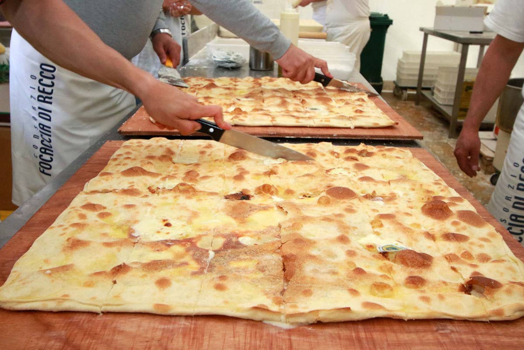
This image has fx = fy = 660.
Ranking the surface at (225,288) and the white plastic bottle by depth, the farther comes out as the white plastic bottle.
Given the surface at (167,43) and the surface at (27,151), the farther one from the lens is the surface at (167,43).
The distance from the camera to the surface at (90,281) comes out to five feet.
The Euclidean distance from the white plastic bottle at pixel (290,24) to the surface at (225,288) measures six feet.
